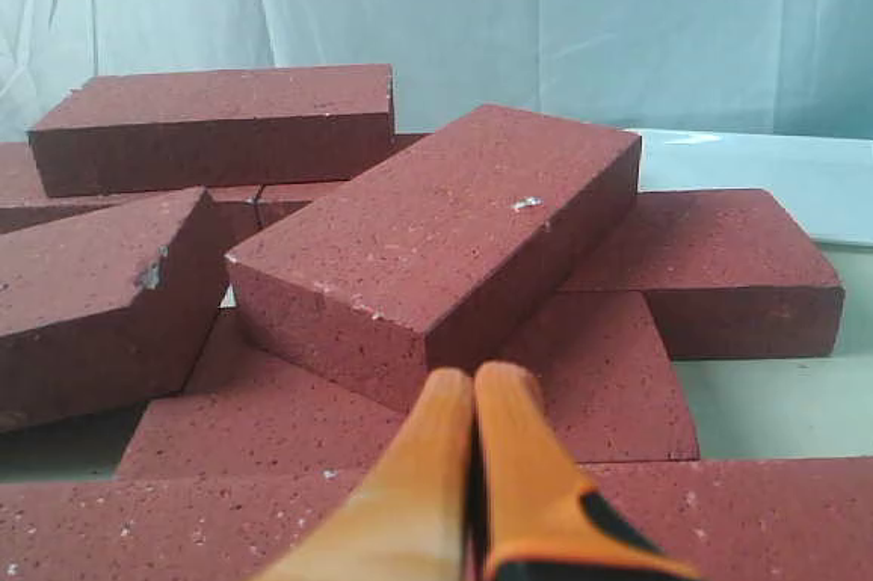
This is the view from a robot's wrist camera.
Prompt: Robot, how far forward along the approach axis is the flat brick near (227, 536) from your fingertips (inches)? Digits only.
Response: 4.5

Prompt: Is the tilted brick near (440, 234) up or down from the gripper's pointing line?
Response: down

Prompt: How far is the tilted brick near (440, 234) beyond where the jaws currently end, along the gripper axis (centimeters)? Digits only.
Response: 23.4

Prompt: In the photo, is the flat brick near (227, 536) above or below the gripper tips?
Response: below

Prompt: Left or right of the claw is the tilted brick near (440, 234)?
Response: left

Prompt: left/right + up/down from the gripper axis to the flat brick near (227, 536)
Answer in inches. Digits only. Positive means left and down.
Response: [3.5, 5.0]

